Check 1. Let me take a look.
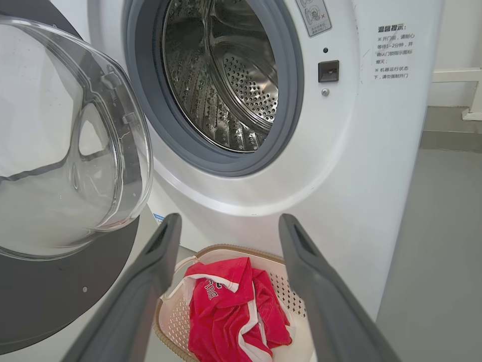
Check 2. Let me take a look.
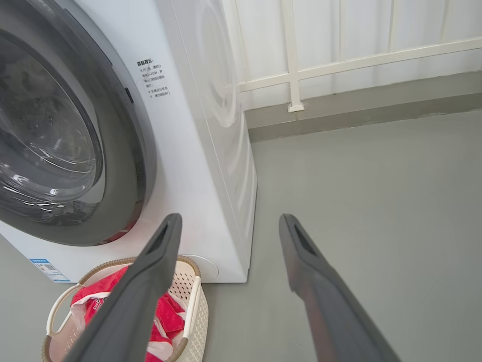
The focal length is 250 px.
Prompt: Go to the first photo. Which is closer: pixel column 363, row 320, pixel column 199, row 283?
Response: pixel column 363, row 320

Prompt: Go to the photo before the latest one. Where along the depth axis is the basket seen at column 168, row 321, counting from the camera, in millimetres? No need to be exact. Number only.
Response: 470

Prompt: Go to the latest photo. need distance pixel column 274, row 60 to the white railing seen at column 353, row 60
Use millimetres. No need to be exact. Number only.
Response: 370

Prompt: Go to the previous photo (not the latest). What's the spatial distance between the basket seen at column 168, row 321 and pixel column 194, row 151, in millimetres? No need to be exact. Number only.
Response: 360

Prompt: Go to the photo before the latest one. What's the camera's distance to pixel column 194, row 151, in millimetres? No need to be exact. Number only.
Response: 543

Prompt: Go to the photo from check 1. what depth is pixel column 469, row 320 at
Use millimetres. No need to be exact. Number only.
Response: 491

